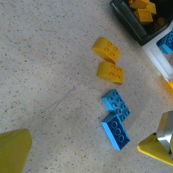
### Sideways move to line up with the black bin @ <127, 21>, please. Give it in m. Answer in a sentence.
Measured left/right from the fingertips, the black bin @ <127, 21> sits 0.058 metres right.

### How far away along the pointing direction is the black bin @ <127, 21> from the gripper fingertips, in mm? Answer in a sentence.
For the fingertips to be even with the black bin @ <127, 21>, the arm must advance 273 millimetres.

